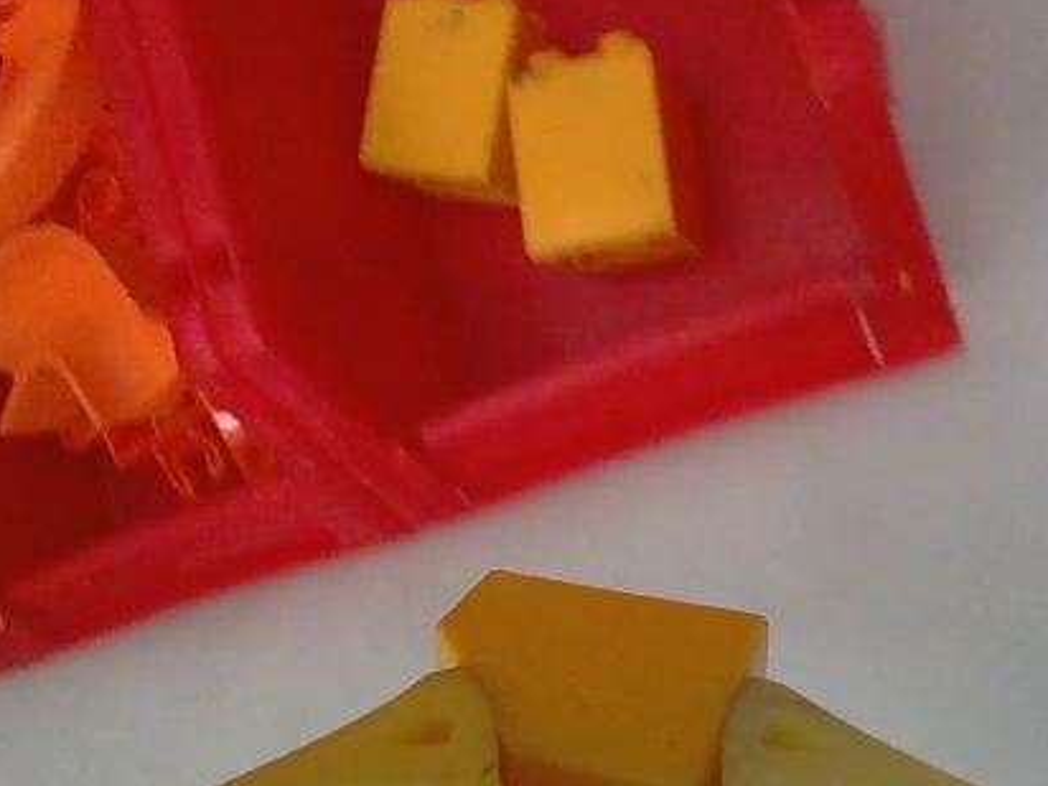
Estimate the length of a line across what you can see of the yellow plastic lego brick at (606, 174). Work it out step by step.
Actual span ~ 4.4 cm
Endpoints: (591, 54), (618, 266)
Span in the image = sqrt((618 - 591)**2 + (266 - 54)**2) = 214 px
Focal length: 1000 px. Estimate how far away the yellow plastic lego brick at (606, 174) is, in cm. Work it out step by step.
Depth = focal length * actual span / span in the image = 1000 * 4.4 / 214 = 20.6 cm
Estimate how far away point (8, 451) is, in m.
0.261
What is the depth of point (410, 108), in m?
0.218
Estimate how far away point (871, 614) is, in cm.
21.6
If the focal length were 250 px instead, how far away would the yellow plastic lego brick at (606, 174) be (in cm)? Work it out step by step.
Depth = focal length * actual span / span in the image = 250 * 4.4 / 214 = 5.1 cm
